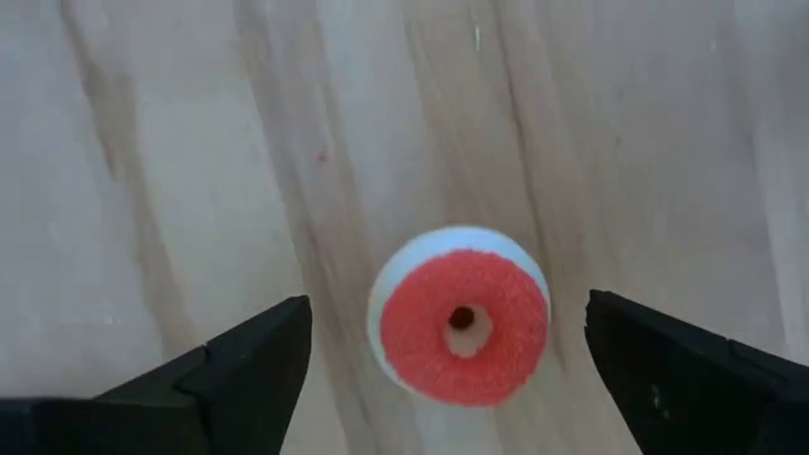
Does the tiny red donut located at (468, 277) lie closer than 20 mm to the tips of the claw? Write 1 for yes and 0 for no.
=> 1
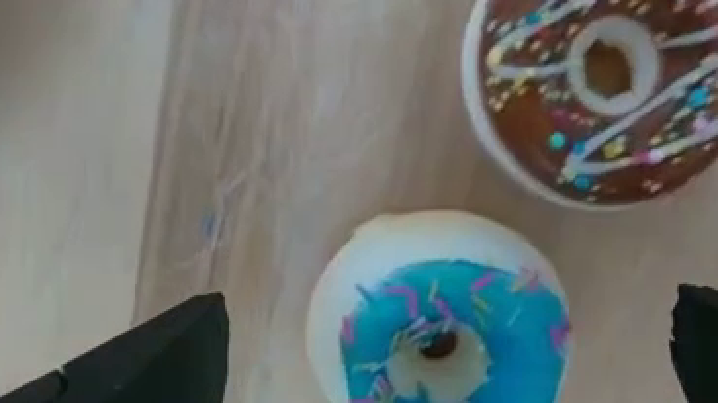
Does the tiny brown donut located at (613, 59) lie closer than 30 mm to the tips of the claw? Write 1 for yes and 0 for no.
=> 0
